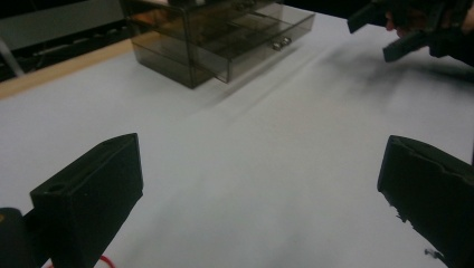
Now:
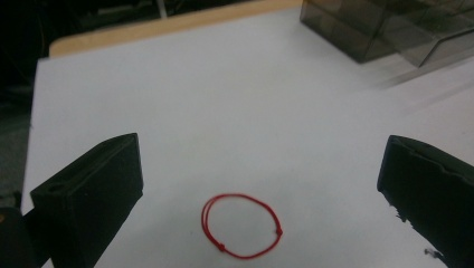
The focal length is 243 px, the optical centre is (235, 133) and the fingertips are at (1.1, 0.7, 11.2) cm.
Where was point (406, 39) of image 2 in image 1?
[214, 63]
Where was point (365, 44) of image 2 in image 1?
[188, 72]
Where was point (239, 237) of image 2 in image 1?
out of view
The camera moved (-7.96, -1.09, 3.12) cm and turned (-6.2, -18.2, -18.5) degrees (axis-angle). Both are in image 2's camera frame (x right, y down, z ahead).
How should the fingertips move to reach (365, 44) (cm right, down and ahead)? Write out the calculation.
Match in image 1: (188, 72)
Lens distortion: small
Without the rotation = (188, 72) rotated by (6.2, 18.2, 18.5) degrees = (291, 44)
Disparity in x = 291 - 365 = -74 px
Pixels from centre = 291 - 235 = 56 px
Depth = (focal length * move right - pixels from centre * move ahead) / disparity = (243 * (-7.96) - 56 * 3.12) / (-74) = (-1934.28 - 174.72) / (-74) = -2109 / (-74) = 28.5 cm
Right of the camera ~ 15.4 cm
Down from the camera ~ -10.6 cm
From the fingertips = (right, down, depth) - fingertips = (15.4, -10.6, 28.5) - (1.1, 0.7, 11.2) = (14.3, -11.3, 17.3) cm
If I closed now, would that point be between the fingertips? no
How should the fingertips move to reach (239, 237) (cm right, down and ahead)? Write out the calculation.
Match in image 1: out of view, so can't triangulate
Estimated depth ~ 16.8 cm
Right of the camera = (x - centre x) * depth / focal length = (239 - 235) * 16.8 / 243 = 0.3 cm
Down from the camera = (y - centre y) * depth / focal length = (237 - 133) * 16.8 / 243 = 7.2 cm
From the fingertips = (right, down, depth) - fingertips = (0.3, 7.2, 16.8) - (1.1, 0.7, 11.2) = (-0.8, 6.5, 5.6) cm
If I closed now, would that point be between the fingertips? no
